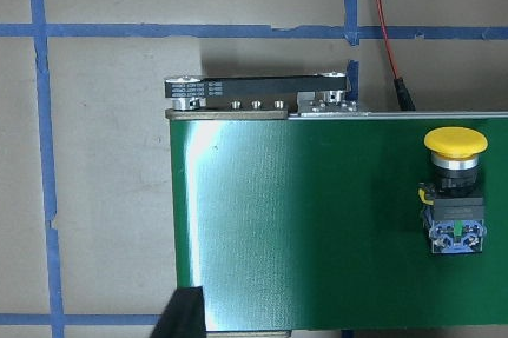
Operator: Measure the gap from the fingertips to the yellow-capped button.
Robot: 0.201 m
